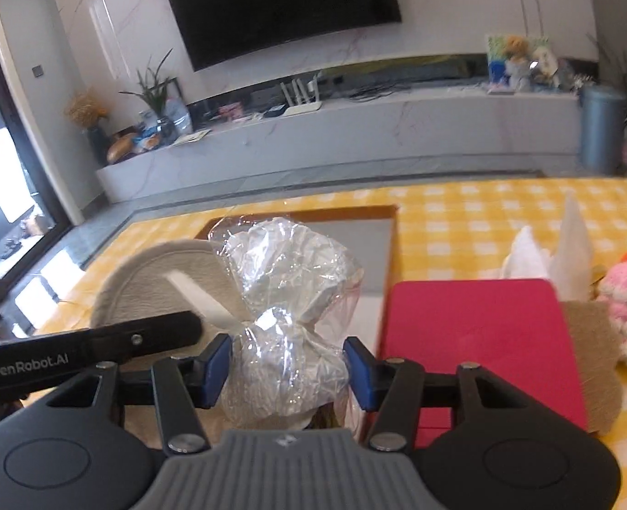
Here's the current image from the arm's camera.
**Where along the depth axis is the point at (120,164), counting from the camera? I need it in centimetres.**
approximately 210 centimetres

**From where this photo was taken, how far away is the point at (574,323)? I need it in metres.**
approximately 0.22 metres

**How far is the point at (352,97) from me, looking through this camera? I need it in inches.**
approximately 67 inches

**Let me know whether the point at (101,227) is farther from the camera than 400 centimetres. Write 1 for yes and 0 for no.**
0

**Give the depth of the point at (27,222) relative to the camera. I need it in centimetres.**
approximately 240 centimetres

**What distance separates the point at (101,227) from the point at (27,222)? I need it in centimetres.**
approximately 128 centimetres

